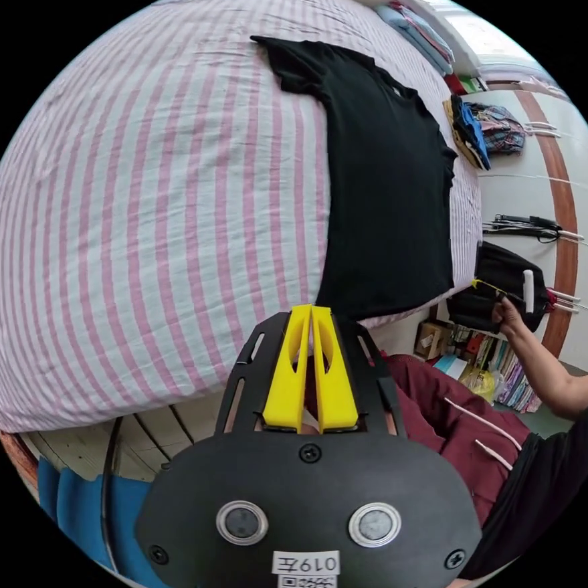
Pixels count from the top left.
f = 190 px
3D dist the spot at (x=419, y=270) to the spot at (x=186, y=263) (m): 0.55
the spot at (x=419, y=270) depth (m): 0.46
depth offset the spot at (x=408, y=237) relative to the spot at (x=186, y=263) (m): 0.19
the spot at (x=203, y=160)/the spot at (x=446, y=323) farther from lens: spot at (x=446, y=323)
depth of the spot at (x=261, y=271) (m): 0.28
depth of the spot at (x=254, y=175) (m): 0.26
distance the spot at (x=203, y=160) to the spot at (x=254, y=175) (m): 0.08
